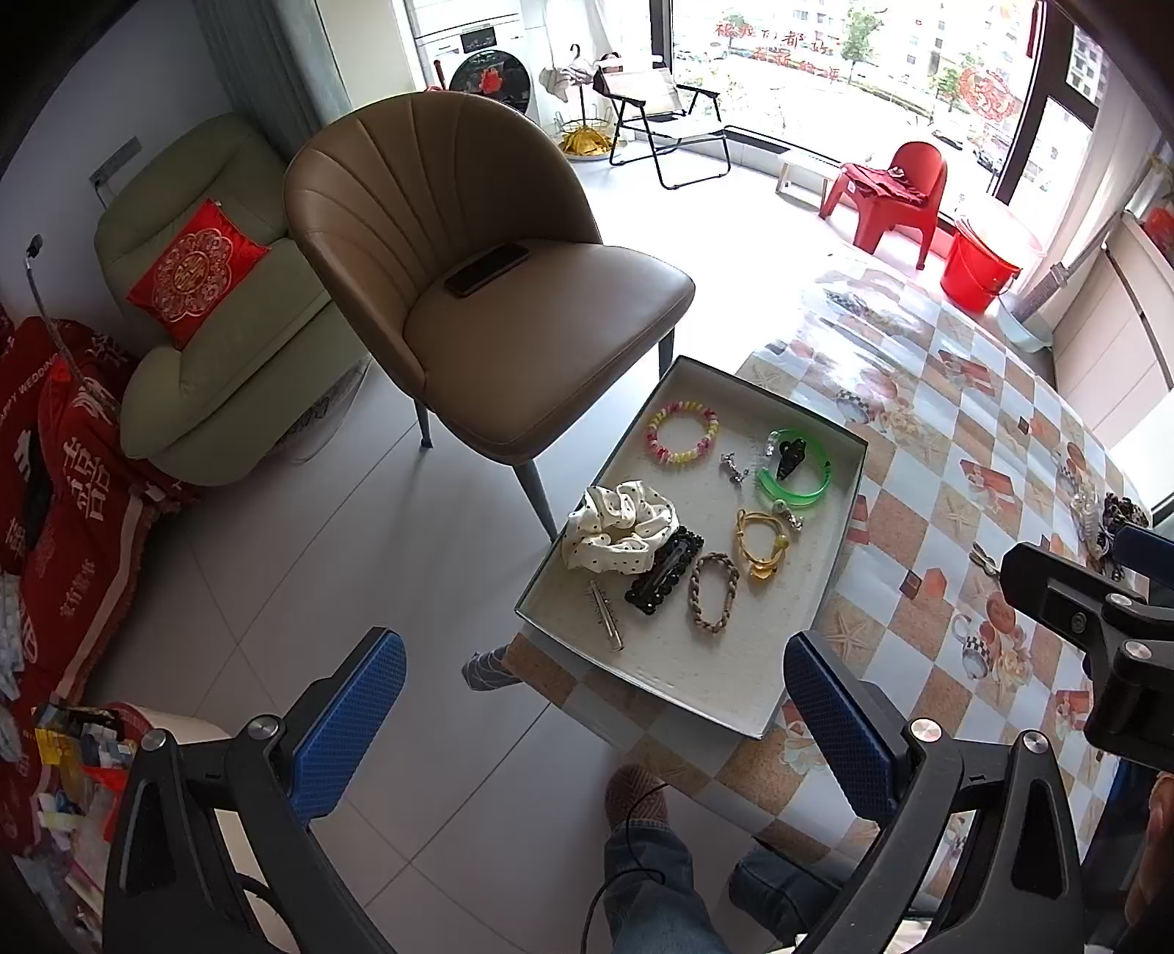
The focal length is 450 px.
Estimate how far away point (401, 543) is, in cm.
101.6
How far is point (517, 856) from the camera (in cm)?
70.4
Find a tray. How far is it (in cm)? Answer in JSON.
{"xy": [727, 677], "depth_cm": 32.5}
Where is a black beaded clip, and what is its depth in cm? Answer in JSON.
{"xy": [654, 584], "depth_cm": 35.3}
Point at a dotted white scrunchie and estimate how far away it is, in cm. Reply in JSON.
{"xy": [617, 528], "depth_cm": 36.5}
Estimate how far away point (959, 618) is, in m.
0.322
